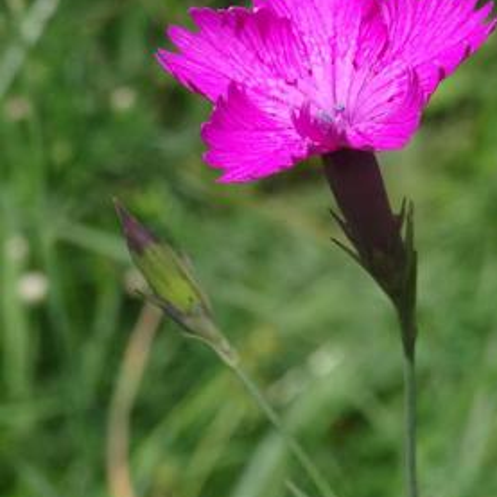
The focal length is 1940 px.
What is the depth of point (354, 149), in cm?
17.8
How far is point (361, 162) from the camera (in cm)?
17.9
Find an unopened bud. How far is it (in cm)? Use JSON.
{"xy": [167, 279], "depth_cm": 19.0}
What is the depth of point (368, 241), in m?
0.18
